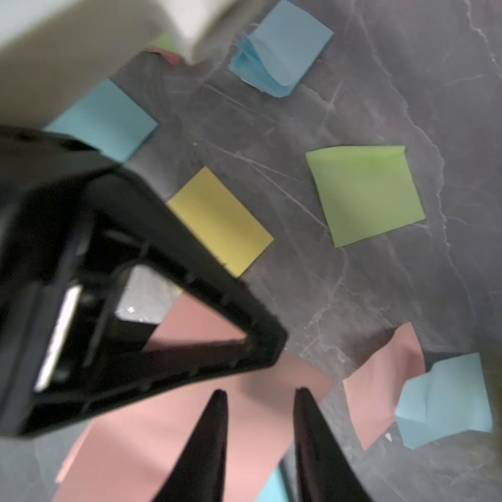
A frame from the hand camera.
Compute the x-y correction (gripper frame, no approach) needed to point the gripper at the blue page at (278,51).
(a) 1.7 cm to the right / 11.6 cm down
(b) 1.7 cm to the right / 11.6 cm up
b

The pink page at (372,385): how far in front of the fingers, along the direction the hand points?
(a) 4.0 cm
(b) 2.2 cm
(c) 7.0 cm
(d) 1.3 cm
c

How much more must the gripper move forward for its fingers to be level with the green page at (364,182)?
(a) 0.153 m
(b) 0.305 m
a

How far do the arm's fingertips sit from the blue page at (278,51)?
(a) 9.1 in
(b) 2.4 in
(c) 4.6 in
a

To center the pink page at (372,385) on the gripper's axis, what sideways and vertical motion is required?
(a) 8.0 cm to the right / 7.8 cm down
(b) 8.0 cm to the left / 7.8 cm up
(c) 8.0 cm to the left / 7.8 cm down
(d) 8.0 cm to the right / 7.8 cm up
a

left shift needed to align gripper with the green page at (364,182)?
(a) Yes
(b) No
b

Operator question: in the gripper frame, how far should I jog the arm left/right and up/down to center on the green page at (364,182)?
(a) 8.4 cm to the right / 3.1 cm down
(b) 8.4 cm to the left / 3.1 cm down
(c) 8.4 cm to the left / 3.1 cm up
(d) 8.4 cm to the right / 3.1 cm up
d

